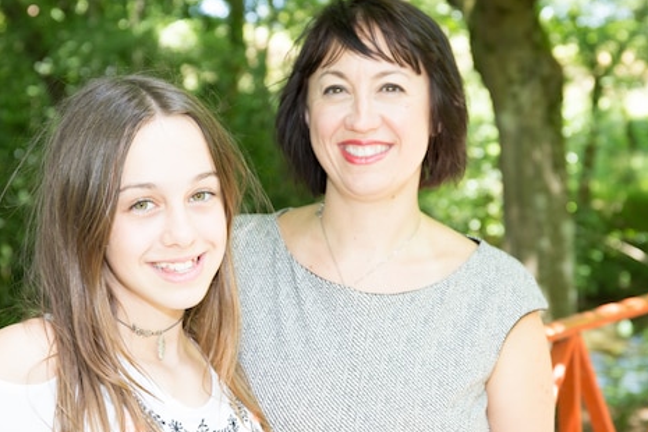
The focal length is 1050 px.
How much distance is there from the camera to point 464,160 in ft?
8.30

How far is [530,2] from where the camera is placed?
4.77 m

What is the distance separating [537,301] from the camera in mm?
2237

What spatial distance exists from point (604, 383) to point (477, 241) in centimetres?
511

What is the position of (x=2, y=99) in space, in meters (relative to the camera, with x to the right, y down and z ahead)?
(-2.00, -0.72, 6.45)

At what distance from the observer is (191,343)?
1977 millimetres

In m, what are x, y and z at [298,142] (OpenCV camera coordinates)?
(-0.06, -0.18, 2.58)

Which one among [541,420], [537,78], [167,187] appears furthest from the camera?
[537,78]

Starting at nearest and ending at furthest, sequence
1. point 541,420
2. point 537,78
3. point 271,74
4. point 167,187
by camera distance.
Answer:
point 167,187 → point 541,420 → point 537,78 → point 271,74

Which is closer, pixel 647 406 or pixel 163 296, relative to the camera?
pixel 163 296

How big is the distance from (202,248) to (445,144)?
0.90 meters

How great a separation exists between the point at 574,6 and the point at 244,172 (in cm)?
663

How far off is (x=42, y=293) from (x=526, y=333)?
1.01 meters

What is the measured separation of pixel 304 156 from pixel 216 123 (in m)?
0.77

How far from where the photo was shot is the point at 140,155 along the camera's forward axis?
1673 millimetres

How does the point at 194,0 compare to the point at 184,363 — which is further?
the point at 194,0

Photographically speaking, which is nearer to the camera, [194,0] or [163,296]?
[163,296]

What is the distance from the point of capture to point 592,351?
7.96m

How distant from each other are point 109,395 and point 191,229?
0.96ft

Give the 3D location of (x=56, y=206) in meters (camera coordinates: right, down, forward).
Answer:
(-0.44, -0.01, 1.70)

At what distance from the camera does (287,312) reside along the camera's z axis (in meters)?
2.21

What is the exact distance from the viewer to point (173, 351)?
186 cm

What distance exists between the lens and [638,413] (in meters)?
6.55
